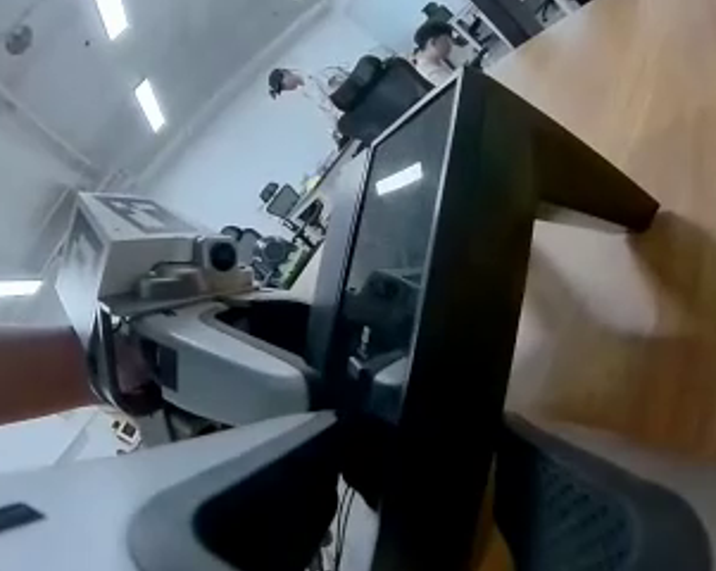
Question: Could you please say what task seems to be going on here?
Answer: Grippers seem to be holding or moving a black, box-like object with a glossy panel at a wooden table.

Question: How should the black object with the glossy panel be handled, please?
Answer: Grip its frame gently, avoiding pressure on the glossy panel.

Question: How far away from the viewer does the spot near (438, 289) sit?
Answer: The camera is 0.08m from the spot near (438, 289).

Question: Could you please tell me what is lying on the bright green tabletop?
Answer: The tabletop is actually brown and wood-like.

